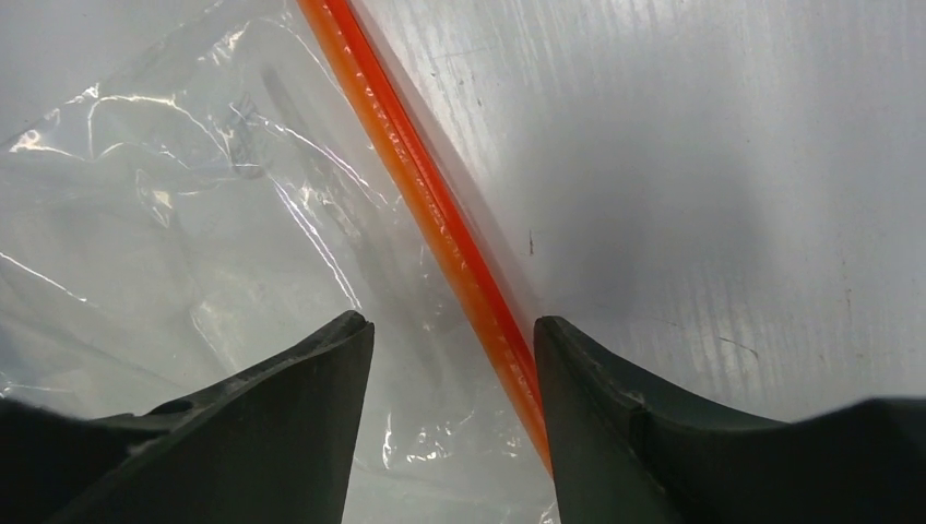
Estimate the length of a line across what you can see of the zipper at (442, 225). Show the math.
Physical size: about 1.4 cm
Edge pixels: (423, 236), (462, 215)
Size in pixels = sqrt((462 - 423)^2 + (236 - 215)^2) = 44 px
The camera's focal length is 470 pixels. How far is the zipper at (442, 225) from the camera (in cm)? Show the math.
Distance = focal length * physical size / size in pixels = 470 * 1.4 / 44 = 15.0 cm
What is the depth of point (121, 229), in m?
0.208
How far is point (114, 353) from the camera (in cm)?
24.3
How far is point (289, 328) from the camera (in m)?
0.195
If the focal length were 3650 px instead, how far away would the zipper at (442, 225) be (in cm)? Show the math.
Distance = focal length * physical size / size in pixels = 3650 * 1.4 / 44 = 116.1 cm
